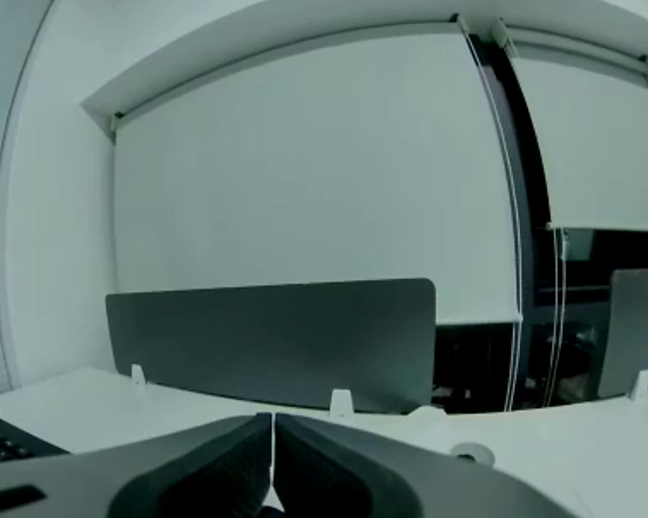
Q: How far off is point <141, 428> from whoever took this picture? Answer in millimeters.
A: 345 mm.
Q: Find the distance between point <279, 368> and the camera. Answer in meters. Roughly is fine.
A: 0.46 m.
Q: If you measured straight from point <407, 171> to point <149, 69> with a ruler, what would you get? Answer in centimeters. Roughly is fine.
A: 92 cm.
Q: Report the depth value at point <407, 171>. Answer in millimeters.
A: 637 mm.
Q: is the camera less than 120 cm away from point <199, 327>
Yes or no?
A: Yes.
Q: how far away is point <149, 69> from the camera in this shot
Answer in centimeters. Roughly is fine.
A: 68 cm.
